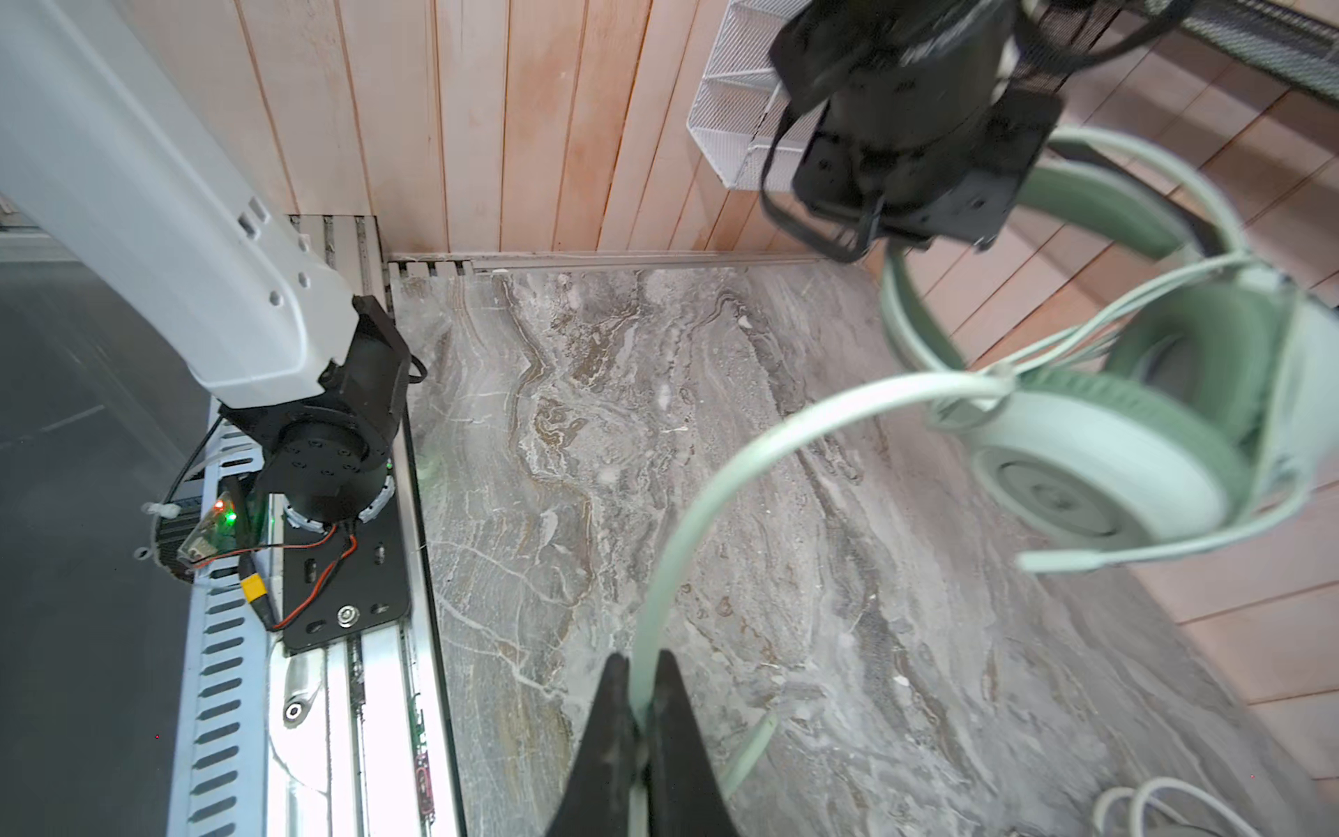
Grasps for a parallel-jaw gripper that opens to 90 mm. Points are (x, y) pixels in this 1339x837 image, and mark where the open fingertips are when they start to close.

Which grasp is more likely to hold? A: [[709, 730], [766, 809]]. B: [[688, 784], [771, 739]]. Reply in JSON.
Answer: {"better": "A", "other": "slips"}

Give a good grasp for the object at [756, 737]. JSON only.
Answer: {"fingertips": [[724, 734], [749, 796]]}

